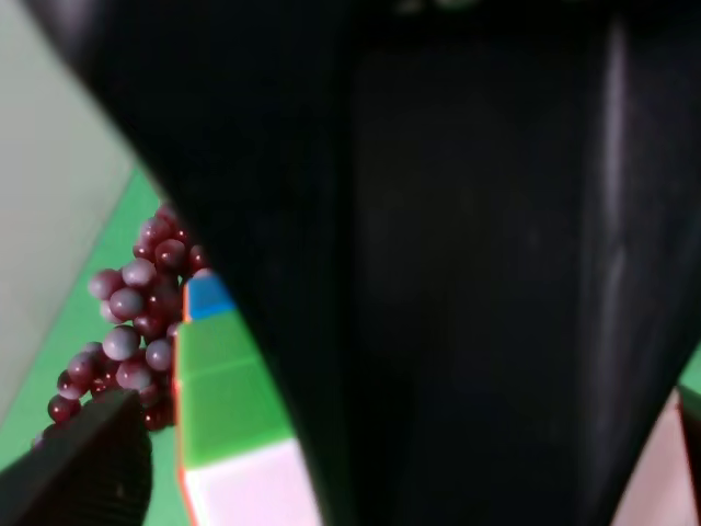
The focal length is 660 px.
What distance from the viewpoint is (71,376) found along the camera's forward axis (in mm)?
385

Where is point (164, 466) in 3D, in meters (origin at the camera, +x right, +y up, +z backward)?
(-0.111, -0.124, -0.403)

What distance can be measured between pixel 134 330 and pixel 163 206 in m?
0.080

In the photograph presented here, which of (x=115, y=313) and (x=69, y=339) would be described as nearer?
(x=115, y=313)

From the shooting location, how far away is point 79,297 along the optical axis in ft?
1.603

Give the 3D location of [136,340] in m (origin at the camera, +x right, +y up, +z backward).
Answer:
(-0.120, -0.045, -0.378)

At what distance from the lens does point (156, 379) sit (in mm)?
384

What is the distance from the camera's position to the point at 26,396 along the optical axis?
0.480 meters

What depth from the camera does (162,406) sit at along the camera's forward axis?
15.77 inches

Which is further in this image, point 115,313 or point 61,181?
point 61,181

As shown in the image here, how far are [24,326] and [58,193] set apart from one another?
0.098m

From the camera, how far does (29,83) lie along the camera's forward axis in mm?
426

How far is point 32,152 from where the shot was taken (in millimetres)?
442

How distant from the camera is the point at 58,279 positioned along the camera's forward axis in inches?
19.10

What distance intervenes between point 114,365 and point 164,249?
7.2cm

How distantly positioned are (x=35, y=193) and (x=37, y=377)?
0.434 ft

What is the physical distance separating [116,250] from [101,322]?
0.053 meters

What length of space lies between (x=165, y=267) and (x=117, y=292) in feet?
0.102

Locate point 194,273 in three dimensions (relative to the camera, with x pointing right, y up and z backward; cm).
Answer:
(-9.4, -0.8, -40.3)

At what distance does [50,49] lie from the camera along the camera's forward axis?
425mm
